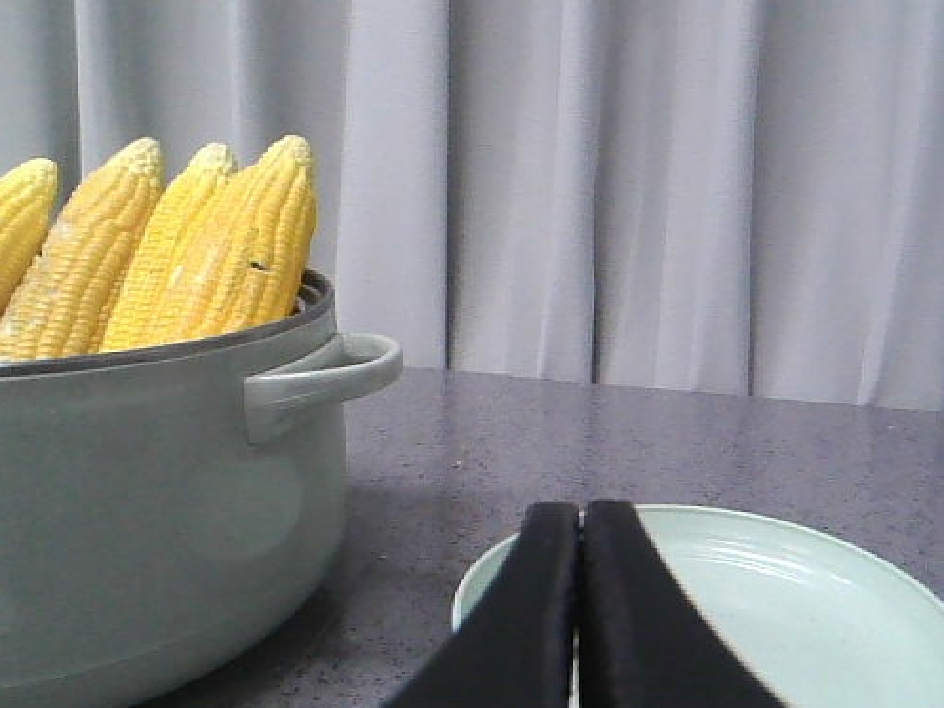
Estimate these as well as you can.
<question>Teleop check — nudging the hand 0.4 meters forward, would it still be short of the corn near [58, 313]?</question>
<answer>Nope</answer>
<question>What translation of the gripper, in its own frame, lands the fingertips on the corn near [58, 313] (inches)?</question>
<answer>left: 8.6; down: 2.6; forward: 11.1</answer>
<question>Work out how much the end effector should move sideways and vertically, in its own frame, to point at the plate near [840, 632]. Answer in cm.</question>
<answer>right: 10.6; down: 18.0</answer>
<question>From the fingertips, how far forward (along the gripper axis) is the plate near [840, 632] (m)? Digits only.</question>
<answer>0.215</answer>
